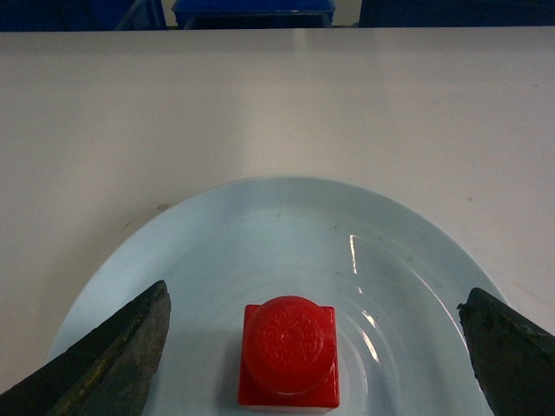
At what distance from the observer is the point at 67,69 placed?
26.3 cm

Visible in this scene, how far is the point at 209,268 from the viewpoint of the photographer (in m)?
0.165

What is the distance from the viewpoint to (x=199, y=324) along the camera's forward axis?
0.495 feet

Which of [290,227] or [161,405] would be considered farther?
[290,227]

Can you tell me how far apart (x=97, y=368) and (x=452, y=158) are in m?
0.209

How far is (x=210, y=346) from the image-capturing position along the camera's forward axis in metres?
0.145

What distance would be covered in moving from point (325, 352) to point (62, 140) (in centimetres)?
21.1

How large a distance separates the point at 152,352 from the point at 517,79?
295 millimetres

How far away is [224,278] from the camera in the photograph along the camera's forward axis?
163mm

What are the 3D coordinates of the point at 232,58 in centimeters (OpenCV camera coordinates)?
(-3.4, -11.3, 26.8)

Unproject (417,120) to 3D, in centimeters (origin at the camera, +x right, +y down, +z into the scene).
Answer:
(9.2, -5.7, 22.8)

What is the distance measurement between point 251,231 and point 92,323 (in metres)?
0.079

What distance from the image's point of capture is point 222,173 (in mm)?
204

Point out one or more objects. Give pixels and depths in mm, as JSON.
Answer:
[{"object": "red block", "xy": [288, 354], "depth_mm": 94}, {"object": "pale blue plate", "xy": [260, 236], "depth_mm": 174}]

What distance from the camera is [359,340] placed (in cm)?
14.6

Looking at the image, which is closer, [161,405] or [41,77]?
[161,405]

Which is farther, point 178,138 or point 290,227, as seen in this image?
point 178,138

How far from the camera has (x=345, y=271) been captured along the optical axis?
16.3 centimetres
